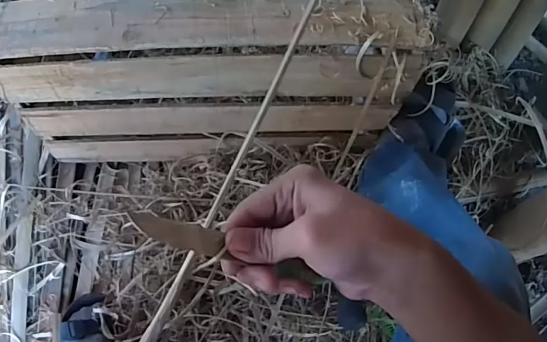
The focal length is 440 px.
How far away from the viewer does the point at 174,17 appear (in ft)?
1.625

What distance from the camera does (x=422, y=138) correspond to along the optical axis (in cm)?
73.1

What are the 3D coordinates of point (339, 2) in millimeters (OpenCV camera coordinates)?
(93, -210, 526)

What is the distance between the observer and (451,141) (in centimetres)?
75.1

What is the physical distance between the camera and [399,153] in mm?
677

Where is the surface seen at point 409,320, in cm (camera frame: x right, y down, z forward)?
(9.8, 10.2, 28.0)

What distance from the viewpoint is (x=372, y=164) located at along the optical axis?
72.4cm

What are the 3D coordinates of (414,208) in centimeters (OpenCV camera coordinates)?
(18.3, 4.9, 53.7)

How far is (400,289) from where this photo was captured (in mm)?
266

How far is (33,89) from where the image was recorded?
20.83 inches

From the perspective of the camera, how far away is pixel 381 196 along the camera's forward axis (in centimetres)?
62.0

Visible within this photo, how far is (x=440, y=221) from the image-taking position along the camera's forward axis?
47.5cm
